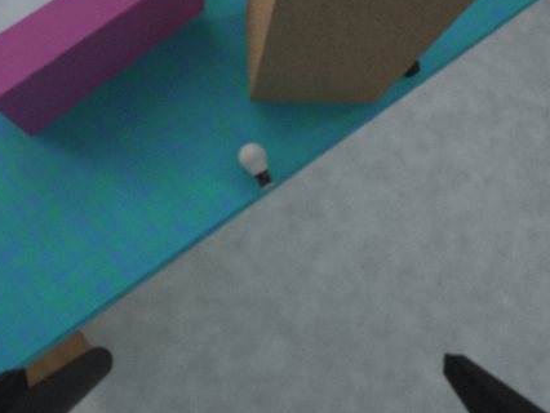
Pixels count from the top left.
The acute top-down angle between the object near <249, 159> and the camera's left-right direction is 62°.
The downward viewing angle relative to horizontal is 76°.
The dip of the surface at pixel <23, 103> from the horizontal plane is 90°.
